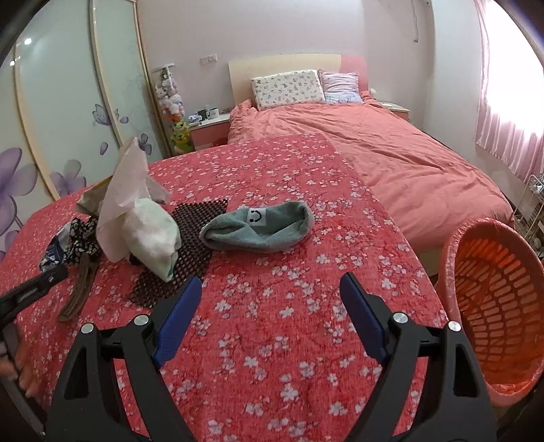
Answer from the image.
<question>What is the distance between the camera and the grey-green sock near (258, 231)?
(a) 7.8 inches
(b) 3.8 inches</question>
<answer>(a) 7.8 inches</answer>
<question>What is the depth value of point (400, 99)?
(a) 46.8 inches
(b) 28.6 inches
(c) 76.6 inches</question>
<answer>(c) 76.6 inches</answer>
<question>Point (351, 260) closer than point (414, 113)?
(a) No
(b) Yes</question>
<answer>(b) Yes</answer>
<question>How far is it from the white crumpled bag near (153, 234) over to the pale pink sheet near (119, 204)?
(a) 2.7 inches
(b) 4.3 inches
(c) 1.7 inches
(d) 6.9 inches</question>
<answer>(c) 1.7 inches</answer>
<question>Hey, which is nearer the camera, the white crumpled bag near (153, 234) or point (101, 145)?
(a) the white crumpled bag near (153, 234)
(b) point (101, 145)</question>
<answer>(a) the white crumpled bag near (153, 234)</answer>
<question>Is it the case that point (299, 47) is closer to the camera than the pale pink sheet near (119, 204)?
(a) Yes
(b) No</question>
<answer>(b) No</answer>
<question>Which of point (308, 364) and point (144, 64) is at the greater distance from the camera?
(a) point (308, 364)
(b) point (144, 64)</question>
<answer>(b) point (144, 64)</answer>
